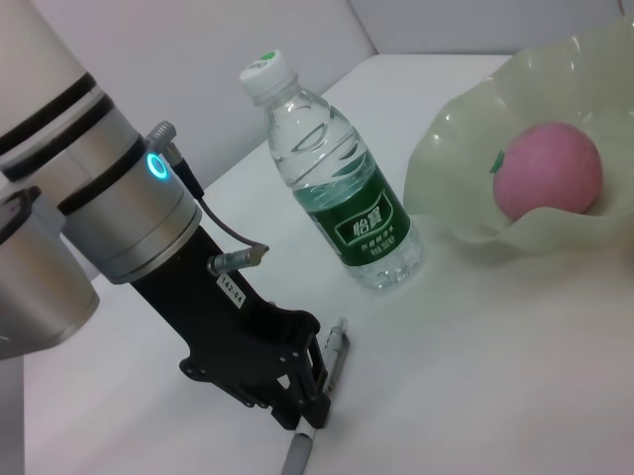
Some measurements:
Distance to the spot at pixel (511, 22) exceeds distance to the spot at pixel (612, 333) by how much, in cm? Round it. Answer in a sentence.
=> Depth difference is 27 centimetres.
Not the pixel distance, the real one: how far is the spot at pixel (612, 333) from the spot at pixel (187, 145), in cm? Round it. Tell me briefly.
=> Somewhere around 61 centimetres.
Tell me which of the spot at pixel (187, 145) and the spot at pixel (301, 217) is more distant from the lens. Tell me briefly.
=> the spot at pixel (187, 145)
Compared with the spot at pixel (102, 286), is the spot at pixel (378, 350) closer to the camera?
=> Yes.
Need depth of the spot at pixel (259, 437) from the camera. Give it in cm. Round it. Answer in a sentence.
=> The camera is 39 centimetres from the spot at pixel (259, 437).
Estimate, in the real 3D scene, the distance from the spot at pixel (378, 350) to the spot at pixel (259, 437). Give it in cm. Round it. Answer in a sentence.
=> I get 9 centimetres.
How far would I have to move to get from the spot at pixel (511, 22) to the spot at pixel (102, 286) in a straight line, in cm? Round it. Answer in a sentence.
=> They're about 55 centimetres apart.
